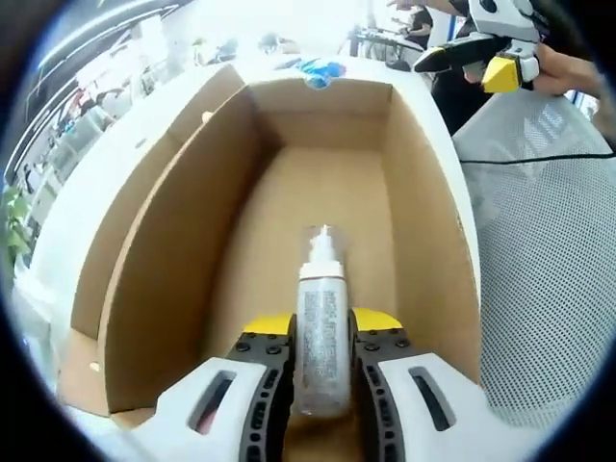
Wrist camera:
Please compute the straight-line distance between the point at 153,284 and the point at 389,115.
a: 0.05 metres
b: 0.14 metres
c: 0.08 metres
d: 0.25 metres
d: 0.25 metres

Would you say the point at 162,315 is behind the point at 277,247, depth-wise, from the camera's view?
a: Yes
b: No
b: No

How far away from the viewer does the point at 153,284 sit?
a: 0.08 metres
b: 0.06 metres
a: 0.08 metres

Roughly how much farther back than the point at 300,259 is the point at 378,113? Report lengths in metres. Round it.
0.03 metres

